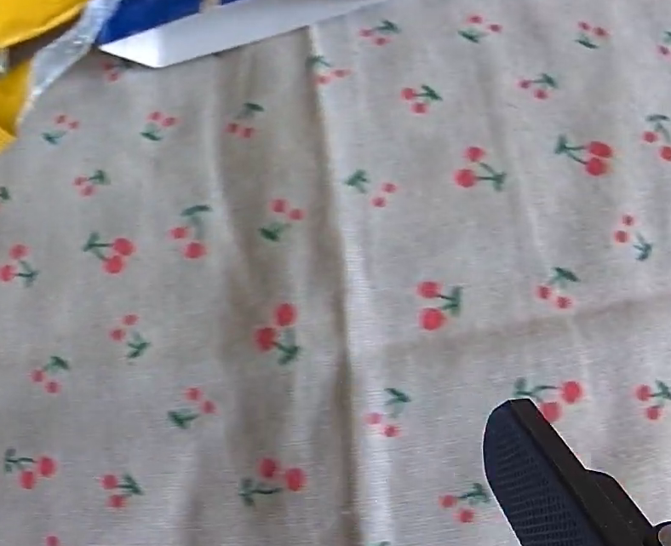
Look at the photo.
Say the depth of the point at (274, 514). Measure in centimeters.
16.2 centimetres
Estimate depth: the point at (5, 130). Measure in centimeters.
18.1 centimetres
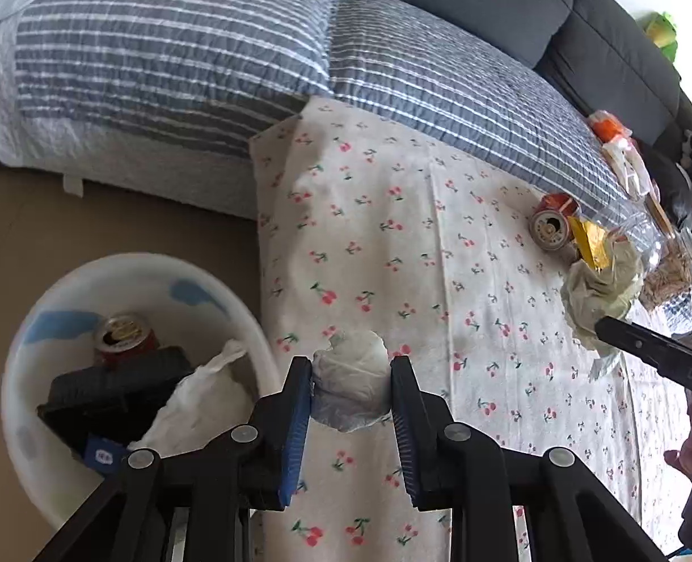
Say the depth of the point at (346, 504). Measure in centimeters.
16.3 centimetres
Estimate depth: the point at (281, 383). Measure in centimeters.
18.5 centimetres
